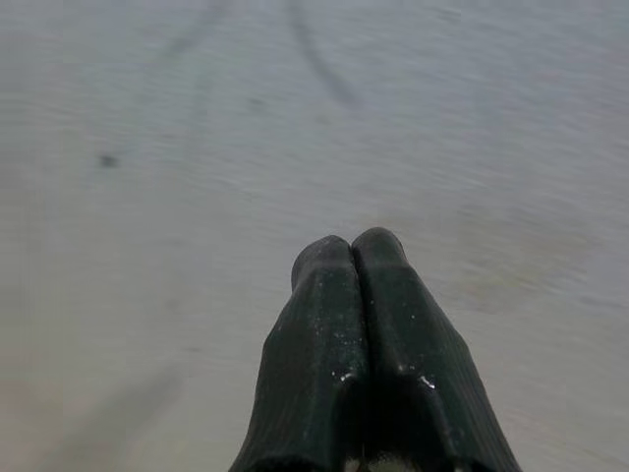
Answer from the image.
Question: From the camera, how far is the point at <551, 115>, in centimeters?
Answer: Somewhere near 12.7 centimeters.

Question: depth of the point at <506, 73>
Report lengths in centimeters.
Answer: Its depth is about 12.9 centimeters.

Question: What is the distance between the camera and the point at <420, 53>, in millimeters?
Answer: It's 138 millimeters away.

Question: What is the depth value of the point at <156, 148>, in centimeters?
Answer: Around 19.5 centimeters.

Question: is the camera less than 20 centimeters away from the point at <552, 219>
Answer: Yes.

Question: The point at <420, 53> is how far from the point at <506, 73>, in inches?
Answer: ~1.2 inches

